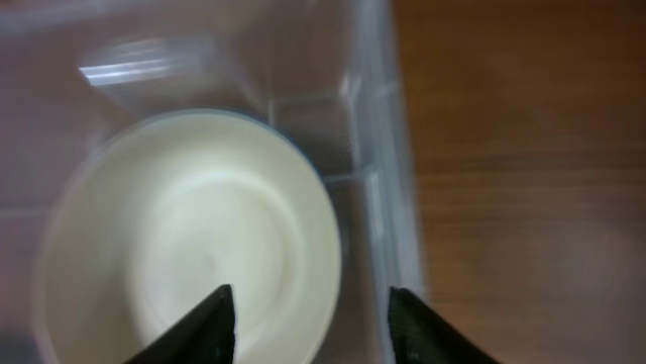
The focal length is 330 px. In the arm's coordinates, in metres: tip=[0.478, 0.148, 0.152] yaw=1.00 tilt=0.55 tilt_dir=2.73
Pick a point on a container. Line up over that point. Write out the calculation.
Container: pixel (111, 62)
Spot straight below the gripper: (337, 260)
Error right in the picture ≈ -0.218 m
Error up in the picture ≈ 0.169 m
Picture right, in the arm's axes = (cos(yaw), sin(yaw)) = (cos(1.00), sin(1.00)) = (0.540, 0.841)
Picture up, in the arm's axes = (-sin(yaw), cos(yaw)) = (-0.841, 0.540)
Move = error right × picture right + error up × picture up = -0.218 × (0.540, 0.841) + 0.169 × (-0.841, 0.540) = (-0.260, -0.092) m
Target = tip + move = (0.478, 0.148) + (-0.260, -0.092) = (0.218, 0.056) m
Length of the move = √((-0.260)² + (-0.092)²) = 0.276 m
Lined up before moving (within 0.02 m)? 0.276 ≥ 0.02, so no
